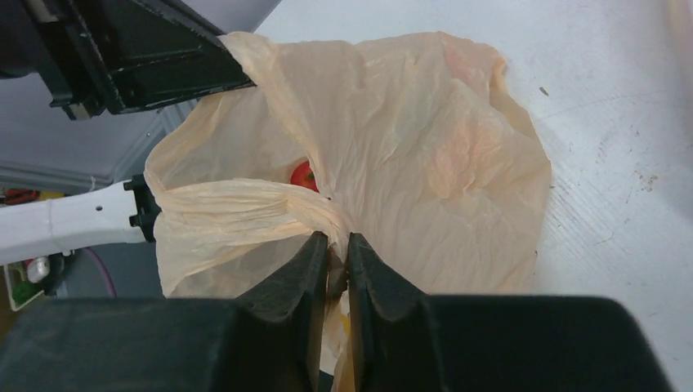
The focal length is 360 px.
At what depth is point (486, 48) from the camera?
0.386 meters

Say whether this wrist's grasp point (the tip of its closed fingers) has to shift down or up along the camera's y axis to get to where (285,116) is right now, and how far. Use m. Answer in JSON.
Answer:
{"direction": "up", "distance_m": 0.061}

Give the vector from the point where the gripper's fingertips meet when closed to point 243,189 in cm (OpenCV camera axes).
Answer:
(-4.2, -2.1, 1.2)

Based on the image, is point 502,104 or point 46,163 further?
point 46,163

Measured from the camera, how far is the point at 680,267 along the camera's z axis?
0.294m

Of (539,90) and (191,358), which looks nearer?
(191,358)

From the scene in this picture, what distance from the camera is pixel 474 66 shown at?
13.75 inches

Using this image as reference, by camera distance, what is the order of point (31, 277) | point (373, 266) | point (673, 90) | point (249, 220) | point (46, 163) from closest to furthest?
point (373, 266), point (249, 220), point (673, 90), point (46, 163), point (31, 277)

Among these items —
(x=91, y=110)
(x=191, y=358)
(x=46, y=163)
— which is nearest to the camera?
(x=191, y=358)

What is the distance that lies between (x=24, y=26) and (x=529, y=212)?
14.65 inches

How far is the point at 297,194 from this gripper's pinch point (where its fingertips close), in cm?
2.6

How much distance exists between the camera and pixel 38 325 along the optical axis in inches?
1.26

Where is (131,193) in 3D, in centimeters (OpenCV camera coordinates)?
(-25.0, -0.2, 41.4)

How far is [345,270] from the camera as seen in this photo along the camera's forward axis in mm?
135

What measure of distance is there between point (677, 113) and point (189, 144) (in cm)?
40.0

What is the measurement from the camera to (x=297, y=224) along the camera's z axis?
0.504 feet

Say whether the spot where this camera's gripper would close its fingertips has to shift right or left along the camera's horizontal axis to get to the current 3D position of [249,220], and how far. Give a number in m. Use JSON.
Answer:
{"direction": "left", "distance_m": 0.040}

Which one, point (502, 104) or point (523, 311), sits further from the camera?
point (502, 104)

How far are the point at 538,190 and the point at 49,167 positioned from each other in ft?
2.615

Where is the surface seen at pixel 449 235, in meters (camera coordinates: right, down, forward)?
(0.076, 0.029, 0.258)

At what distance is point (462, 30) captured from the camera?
41.3cm

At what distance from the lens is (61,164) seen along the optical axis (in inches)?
25.96

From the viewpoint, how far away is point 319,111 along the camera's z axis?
0.204m

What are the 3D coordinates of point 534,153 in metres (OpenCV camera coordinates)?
(0.175, -0.038, 0.324)

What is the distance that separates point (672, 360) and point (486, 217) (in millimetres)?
194

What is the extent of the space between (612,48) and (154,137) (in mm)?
711

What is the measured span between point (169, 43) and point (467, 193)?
0.229 m
